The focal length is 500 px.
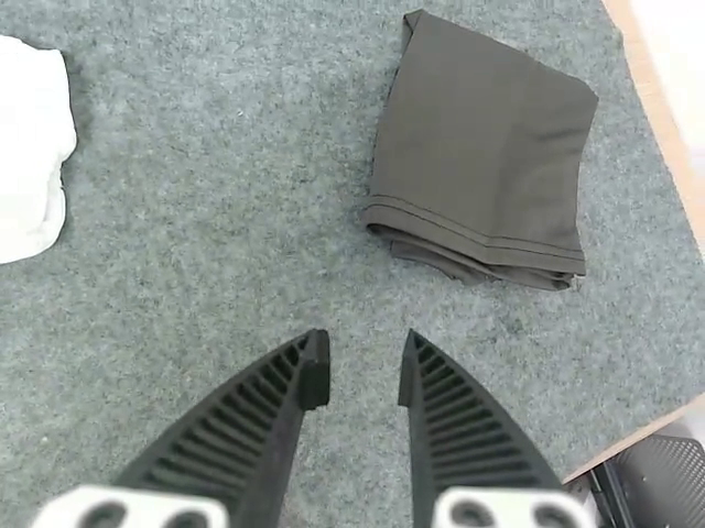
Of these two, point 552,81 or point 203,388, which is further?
point 552,81

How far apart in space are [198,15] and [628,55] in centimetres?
35.3

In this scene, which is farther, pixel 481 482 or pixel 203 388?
pixel 203 388

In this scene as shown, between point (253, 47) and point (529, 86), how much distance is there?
0.641ft

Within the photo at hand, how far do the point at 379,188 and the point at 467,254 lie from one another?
68 mm

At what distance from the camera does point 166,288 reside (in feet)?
0.90

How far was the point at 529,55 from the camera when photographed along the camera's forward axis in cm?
39.0

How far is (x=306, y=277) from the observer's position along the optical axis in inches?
11.89

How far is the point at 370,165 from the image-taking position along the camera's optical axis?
33.0 cm

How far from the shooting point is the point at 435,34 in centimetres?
34.1

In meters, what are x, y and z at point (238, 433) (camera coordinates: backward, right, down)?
(-0.093, -0.023, 0.032)

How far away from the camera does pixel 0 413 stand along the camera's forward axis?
24.1cm

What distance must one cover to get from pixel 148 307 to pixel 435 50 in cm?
24.7

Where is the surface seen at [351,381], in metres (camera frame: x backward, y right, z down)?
(-0.297, -0.007, 0.070)

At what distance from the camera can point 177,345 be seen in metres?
0.27

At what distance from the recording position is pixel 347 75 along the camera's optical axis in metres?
0.33

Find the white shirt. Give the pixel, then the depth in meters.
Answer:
[28, 154], 0.265 meters
